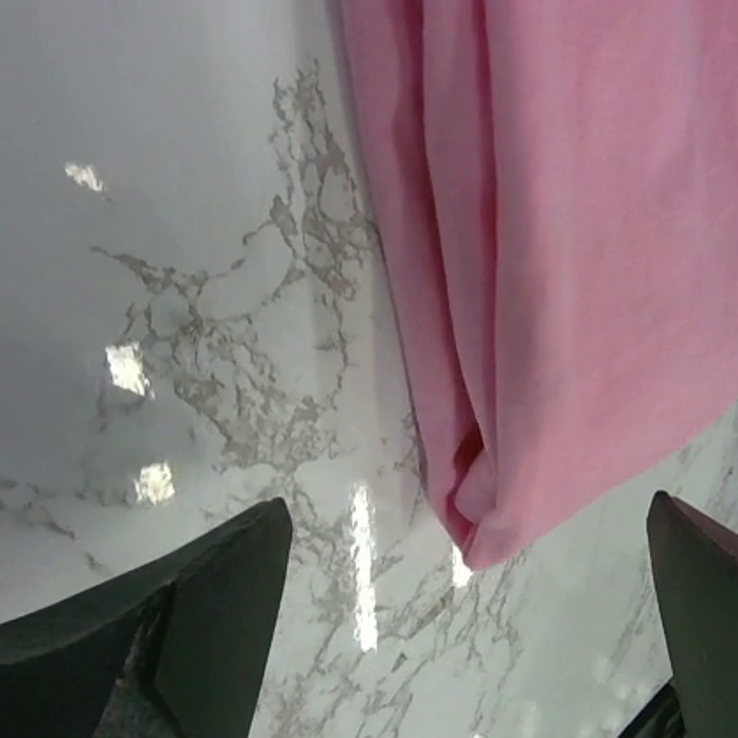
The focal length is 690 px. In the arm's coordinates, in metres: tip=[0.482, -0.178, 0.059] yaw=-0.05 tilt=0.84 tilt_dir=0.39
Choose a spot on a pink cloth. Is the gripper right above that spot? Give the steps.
Pink cloth: at (589, 168)
Where the gripper would land: (324, 424)
Error right in the image: about 0.054 m
Error up in the image: about 0.062 m
Image right, in the arm's axes = (cos(yaw), sin(yaw)) = (cos(-0.05), sin(-0.05)) = (0.999, -0.050)
Image up, in the arm's axes = (-sin(yaw), cos(yaw)) = (0.050, 0.999)
Move = error right * image right + error up * image up = 0.054 * (0.999, -0.050) + 0.062 * (0.050, 0.999) = (0.057, 0.059) m
Target = tip + move = (0.482, -0.178) + (0.057, 0.059) = (0.539, -0.119) m
Distance to move = sqrt(0.057^2 + 0.059^2) = 0.082 m
Lined up (within 0.02 m)? 0.082 >= 0.02, so no
